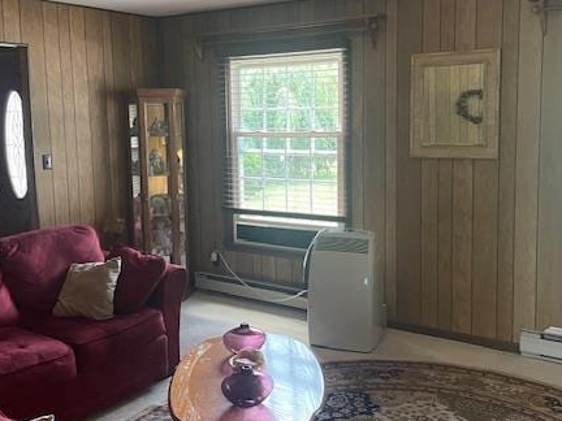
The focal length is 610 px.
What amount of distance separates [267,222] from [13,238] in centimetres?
203

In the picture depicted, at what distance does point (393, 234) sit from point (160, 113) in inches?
83.4

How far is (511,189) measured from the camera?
12.5ft

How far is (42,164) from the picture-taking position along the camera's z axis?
4541mm

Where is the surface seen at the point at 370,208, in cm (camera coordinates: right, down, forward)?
(64, -1, 440)

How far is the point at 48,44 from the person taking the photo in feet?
14.8

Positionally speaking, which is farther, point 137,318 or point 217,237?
point 217,237

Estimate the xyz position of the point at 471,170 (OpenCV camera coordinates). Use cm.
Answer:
(123, -26, 392)

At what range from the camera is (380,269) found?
418 cm

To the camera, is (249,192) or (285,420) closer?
(285,420)

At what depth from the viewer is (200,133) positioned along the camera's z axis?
5.25m

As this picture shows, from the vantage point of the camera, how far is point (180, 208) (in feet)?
16.8

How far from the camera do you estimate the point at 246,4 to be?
185 inches

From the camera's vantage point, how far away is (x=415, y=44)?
4.03 m

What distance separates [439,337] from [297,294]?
117 cm

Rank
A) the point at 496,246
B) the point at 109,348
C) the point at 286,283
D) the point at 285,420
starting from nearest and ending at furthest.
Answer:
the point at 285,420 < the point at 109,348 < the point at 496,246 < the point at 286,283

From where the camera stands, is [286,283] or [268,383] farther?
[286,283]

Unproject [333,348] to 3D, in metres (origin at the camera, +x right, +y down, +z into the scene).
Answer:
(0.34, 0.90, 4.04)

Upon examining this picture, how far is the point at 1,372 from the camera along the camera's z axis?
280 cm

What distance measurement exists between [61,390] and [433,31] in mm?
3032

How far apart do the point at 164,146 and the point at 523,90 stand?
279cm

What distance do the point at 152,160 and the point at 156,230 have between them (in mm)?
584

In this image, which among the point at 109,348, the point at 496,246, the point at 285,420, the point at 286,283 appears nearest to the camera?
the point at 285,420
